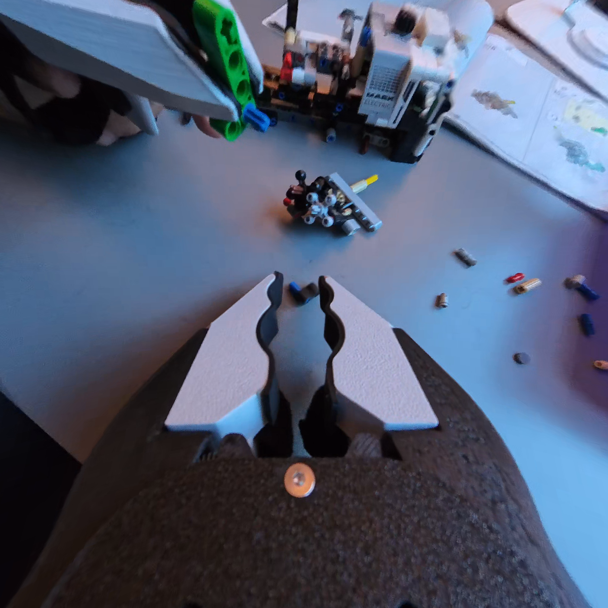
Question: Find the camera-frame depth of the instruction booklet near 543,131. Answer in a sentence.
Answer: The distance from the camera to the instruction booklet near 543,131 is 259 millimeters.

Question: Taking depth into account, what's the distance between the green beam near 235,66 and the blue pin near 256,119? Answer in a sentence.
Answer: The vector from the green beam near 235,66 to the blue pin near 256,119 has a length of 15 millimeters.

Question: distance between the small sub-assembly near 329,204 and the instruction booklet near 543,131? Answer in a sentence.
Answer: The distance of the small sub-assembly near 329,204 from the instruction booklet near 543,131 is about 276 millimeters.

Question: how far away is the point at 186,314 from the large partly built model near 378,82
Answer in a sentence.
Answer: The direct distance between the large partly built model near 378,82 and the point at 186,314 works out to 194 millimeters.

